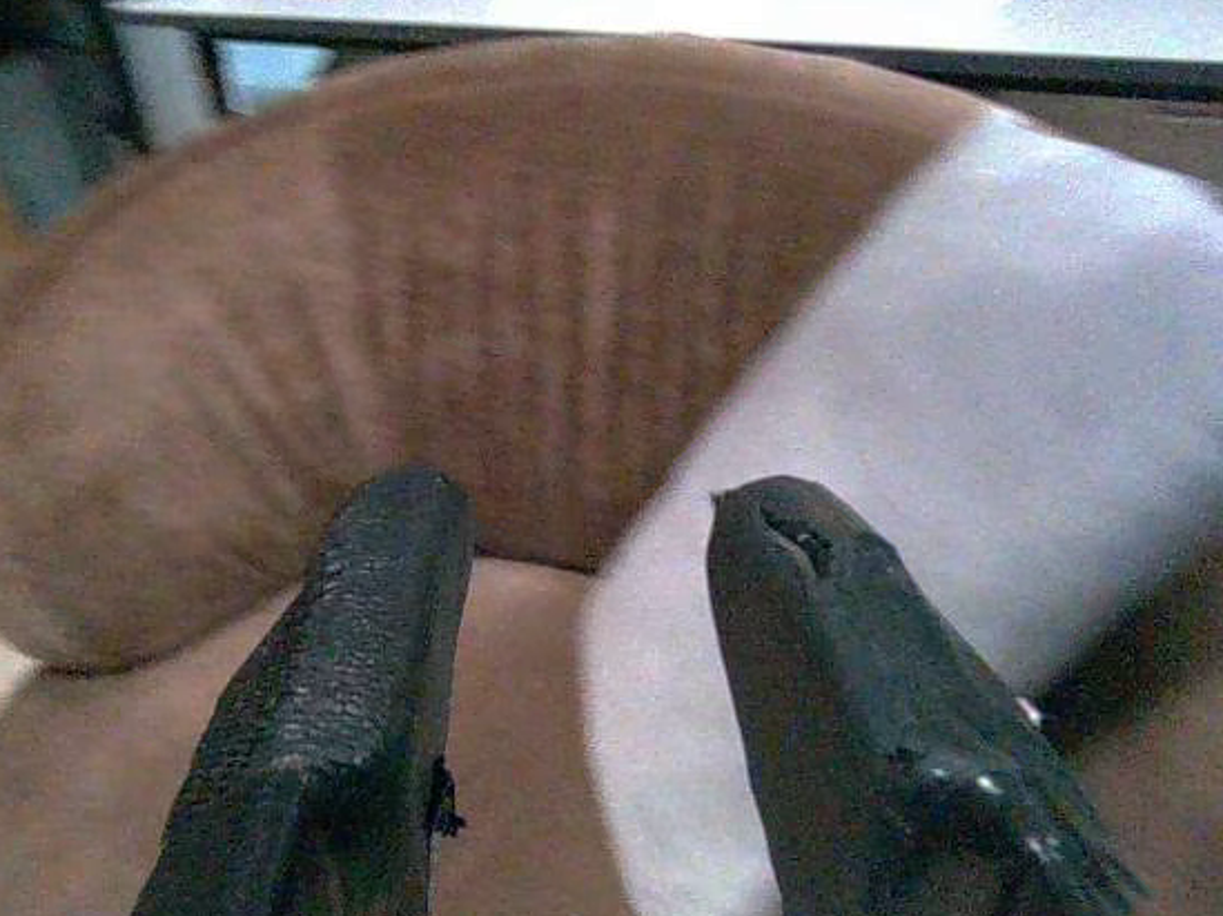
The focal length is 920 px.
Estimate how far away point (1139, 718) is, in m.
0.40
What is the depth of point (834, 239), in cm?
55.5
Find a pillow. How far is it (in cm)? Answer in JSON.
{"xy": [999, 375], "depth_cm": 34.7}
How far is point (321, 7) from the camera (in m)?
0.86
